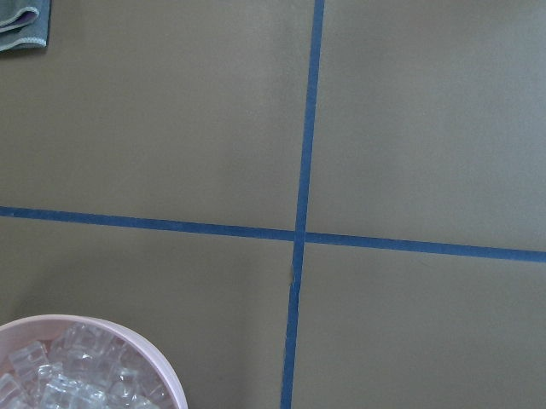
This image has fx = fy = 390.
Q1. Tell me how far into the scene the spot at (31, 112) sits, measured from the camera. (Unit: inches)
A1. 16.1 inches, roughly.

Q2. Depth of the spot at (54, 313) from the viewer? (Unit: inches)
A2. The camera is 15.1 inches from the spot at (54, 313).

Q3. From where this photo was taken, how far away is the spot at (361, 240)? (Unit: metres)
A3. Approximately 0.382 metres.

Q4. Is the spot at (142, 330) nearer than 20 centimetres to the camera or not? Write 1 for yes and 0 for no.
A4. 0

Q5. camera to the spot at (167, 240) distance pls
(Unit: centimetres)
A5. I'd estimate 38.8 centimetres.

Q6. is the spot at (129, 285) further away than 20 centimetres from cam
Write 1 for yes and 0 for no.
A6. 1

